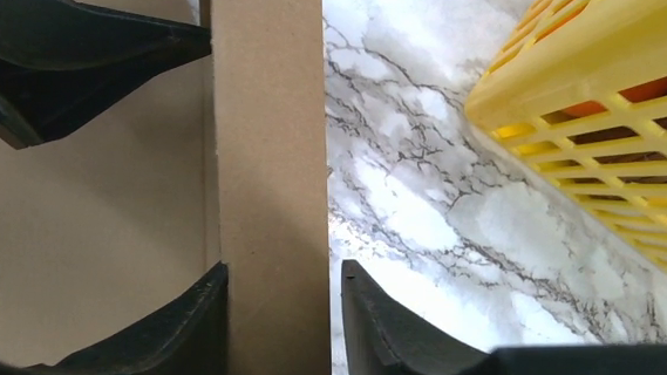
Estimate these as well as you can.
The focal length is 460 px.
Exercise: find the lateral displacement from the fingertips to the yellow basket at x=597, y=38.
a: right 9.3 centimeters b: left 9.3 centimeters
a
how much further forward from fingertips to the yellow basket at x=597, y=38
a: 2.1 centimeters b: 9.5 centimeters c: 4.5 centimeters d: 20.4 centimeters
c
